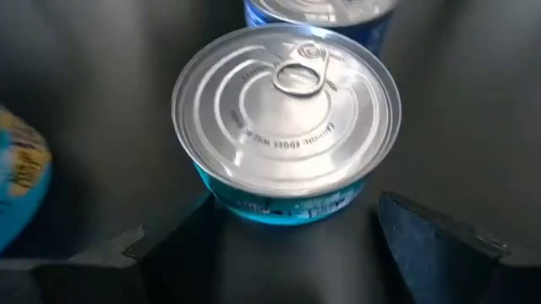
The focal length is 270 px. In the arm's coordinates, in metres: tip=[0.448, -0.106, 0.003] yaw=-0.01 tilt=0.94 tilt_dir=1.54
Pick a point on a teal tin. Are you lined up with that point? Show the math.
Teal tin: pixel (287, 127)
Spot straight below the gripper: (298, 202)
Error right in the picture ≈ -0.006 m
Error up in the picture ≈ 0.012 m
Picture right, in the arm's axes = (cos(yaw), sin(yaw)) = (cos(-0.01), sin(-0.01)) = (1.000, -0.010)
Picture up, in the arm's axes = (-sin(yaw), cos(yaw)) = (0.010, 1.000)
Move = error right × picture right + error up × picture up = -0.006 × (1.000, -0.010) + 0.012 × (0.010, 1.000) = (-0.006, 0.012) m
New position = tip + move = (0.448, -0.106) + (-0.006, 0.012) = (0.442, -0.094) m
Length of the move = √((-0.006)² + 0.012²) = 0.013 m
Lined up (within 0.02 m)? 0.013 < 0.02, so yes
